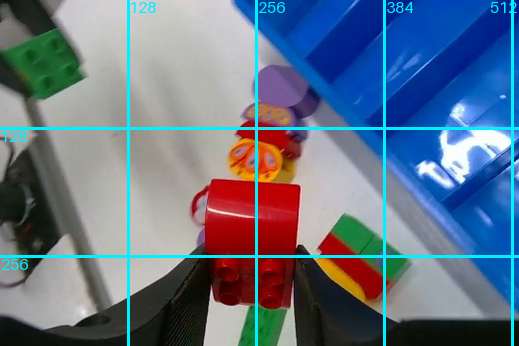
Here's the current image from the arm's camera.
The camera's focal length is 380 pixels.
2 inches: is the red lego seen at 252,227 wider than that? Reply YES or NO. NO
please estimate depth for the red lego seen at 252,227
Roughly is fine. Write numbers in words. five inches
